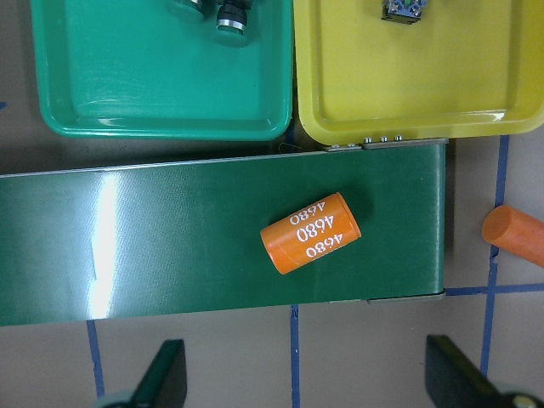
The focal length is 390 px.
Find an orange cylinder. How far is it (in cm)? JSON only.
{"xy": [314, 231], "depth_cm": 35.0}
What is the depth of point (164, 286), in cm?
39.0
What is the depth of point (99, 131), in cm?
40.0
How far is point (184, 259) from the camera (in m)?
0.385
